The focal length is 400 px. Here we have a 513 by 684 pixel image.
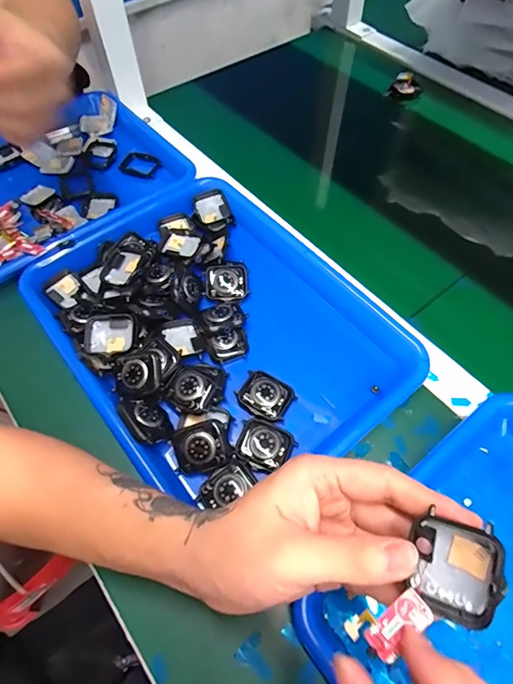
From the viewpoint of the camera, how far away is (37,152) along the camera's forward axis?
506 mm

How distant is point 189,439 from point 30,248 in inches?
10.28

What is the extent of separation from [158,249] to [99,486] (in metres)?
0.252

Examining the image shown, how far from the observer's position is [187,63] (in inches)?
46.02

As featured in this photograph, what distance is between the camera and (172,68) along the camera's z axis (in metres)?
1.151

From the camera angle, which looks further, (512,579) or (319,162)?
(319,162)

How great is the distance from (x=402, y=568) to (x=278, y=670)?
0.155 m

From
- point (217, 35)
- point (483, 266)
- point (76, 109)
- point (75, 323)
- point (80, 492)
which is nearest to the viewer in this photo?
point (80, 492)

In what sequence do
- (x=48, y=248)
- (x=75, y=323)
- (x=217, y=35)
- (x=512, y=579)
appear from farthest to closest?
(x=217, y=35)
(x=48, y=248)
(x=75, y=323)
(x=512, y=579)

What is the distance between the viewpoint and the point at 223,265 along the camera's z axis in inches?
16.06

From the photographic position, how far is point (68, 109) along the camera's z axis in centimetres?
53.9

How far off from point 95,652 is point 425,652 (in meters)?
0.335

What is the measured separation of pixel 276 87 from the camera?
739mm

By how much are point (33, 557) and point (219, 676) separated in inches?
34.50

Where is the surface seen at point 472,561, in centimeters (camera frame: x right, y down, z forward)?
(9.7, 9.9, 18.2)

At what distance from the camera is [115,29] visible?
0.487 meters

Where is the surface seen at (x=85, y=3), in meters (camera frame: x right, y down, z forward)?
(-0.197, -0.391, 0.467)

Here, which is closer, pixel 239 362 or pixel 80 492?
pixel 80 492

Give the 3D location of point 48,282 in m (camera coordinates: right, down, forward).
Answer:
(-0.207, -0.060, 0.402)

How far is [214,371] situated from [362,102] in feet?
2.434

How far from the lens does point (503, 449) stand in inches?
12.78

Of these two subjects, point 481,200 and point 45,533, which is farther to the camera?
point 481,200

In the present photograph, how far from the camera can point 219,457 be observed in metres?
0.315
